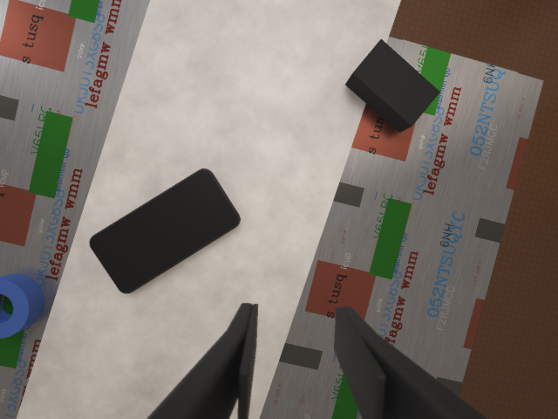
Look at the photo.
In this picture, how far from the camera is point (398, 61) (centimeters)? 26.6
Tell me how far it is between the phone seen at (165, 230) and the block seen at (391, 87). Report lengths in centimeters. 28.8
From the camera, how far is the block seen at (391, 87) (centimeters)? 26.7
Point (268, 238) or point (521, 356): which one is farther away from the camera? point (521, 356)
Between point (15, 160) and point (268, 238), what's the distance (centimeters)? 29.3
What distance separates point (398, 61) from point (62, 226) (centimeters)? 40.8
